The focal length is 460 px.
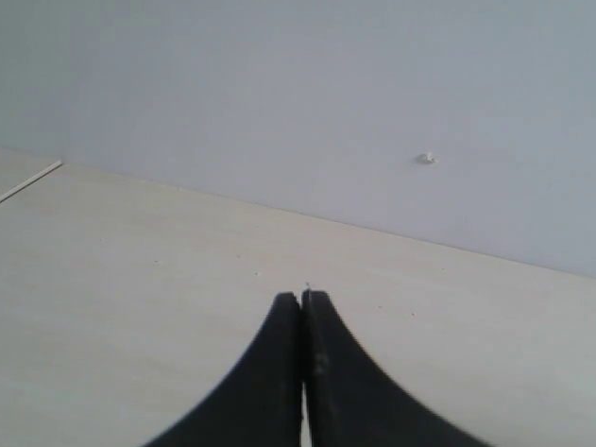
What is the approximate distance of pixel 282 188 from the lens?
674 mm

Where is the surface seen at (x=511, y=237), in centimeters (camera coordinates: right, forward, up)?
(30.5, 67.3, -2.0)

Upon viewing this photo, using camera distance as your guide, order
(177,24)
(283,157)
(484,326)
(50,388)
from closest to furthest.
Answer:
(50,388), (484,326), (177,24), (283,157)

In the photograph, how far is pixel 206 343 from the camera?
1.365 feet

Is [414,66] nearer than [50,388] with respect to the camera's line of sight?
No

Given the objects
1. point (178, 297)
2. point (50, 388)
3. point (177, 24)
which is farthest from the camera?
point (177, 24)

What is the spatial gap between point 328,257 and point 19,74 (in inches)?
19.13

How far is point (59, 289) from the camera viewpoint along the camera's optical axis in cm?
44.1

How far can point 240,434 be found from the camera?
6.3 cm

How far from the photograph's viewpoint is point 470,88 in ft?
1.91

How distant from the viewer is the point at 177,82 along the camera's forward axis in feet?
2.01

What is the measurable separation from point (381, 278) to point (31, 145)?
534mm

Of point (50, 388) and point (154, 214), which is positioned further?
point (154, 214)

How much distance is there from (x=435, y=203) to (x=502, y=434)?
337 millimetres

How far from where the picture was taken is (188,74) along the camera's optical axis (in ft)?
1.99

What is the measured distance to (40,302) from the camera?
0.42 metres

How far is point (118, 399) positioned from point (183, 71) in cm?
41.8

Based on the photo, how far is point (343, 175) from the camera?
0.65 metres

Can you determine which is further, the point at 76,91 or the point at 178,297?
the point at 76,91

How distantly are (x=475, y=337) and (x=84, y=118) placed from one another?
1.890 feet

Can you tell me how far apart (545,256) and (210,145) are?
0.51 meters

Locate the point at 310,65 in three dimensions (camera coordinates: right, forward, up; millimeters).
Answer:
(16, 587, 202)

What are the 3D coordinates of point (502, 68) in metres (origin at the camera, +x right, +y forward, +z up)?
(0.250, 0.569, 0.190)
